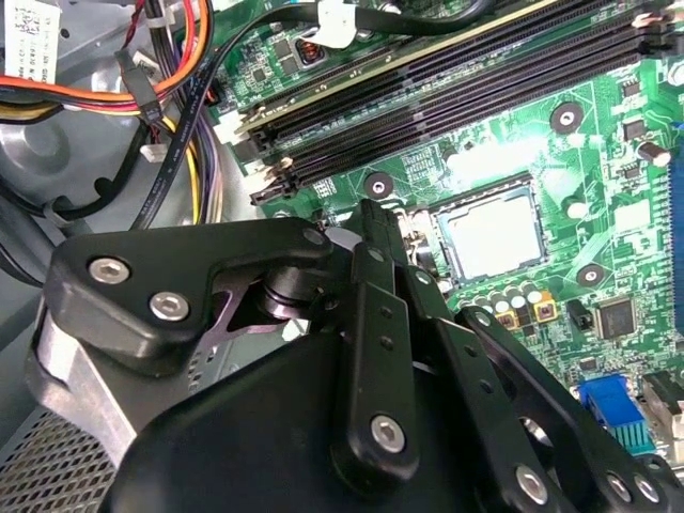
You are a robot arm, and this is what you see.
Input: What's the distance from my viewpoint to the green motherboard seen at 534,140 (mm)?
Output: 164 millimeters.
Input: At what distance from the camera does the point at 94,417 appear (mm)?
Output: 70 millimeters.
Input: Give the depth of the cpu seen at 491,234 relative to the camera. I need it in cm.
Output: 17.9 centimeters.
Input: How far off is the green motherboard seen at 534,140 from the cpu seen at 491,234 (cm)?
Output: 4.1 centimeters.
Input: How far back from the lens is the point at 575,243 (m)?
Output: 0.186 meters.
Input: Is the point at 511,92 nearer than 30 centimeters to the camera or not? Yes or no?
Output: Yes.
